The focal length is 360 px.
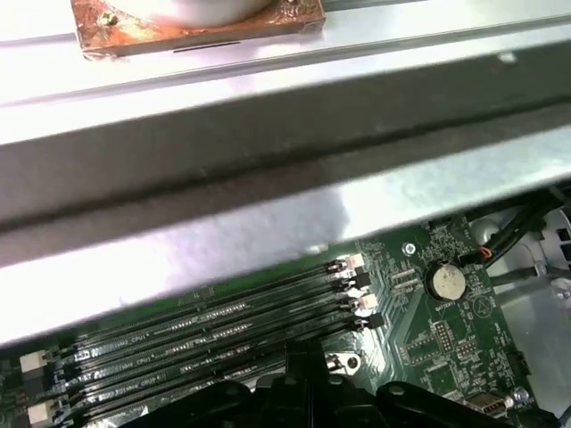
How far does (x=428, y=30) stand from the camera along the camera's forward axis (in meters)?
0.259

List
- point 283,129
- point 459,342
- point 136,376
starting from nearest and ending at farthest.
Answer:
1. point 283,129
2. point 136,376
3. point 459,342

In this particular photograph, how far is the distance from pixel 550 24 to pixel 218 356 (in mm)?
347

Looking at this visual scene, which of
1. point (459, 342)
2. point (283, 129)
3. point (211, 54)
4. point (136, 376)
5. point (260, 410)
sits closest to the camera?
point (283, 129)

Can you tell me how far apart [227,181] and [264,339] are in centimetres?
15.3

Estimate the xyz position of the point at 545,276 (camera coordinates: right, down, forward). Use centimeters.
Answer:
(17.1, 3.9, 22.9)

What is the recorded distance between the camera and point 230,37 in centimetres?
22.9

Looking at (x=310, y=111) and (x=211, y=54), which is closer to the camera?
(x=310, y=111)

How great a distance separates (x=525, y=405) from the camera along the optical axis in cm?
19.3

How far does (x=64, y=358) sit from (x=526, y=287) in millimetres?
264

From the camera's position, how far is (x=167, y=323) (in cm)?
17.0

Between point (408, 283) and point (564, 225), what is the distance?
114mm

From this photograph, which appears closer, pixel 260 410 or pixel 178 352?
pixel 260 410

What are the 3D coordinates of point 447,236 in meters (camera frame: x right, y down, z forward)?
(0.096, 0.011, 0.208)

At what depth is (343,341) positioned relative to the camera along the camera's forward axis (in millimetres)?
184

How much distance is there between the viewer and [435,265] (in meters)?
0.198

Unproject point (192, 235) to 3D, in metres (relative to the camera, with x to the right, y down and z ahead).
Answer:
(-0.009, 0.002, 0.036)

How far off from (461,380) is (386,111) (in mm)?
200

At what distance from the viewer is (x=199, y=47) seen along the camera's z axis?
227 mm

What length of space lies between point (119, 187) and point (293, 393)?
0.293ft

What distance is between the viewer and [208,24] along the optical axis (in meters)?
0.222

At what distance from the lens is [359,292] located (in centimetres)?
17.7

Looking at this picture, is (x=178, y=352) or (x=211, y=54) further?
(x=211, y=54)
